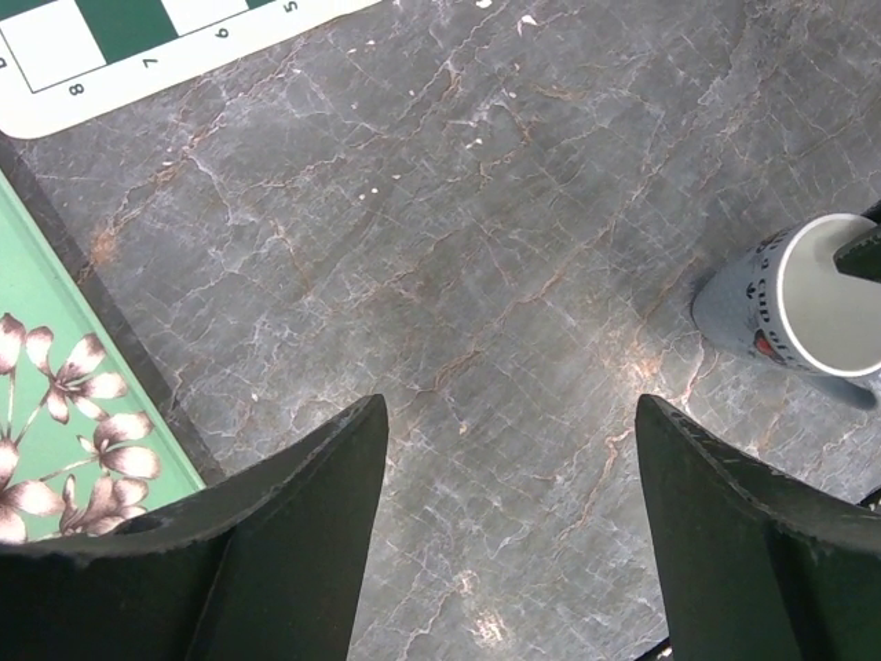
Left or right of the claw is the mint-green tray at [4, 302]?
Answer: Left!
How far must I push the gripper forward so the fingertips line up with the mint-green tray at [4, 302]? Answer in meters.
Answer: Something like 0.110m.
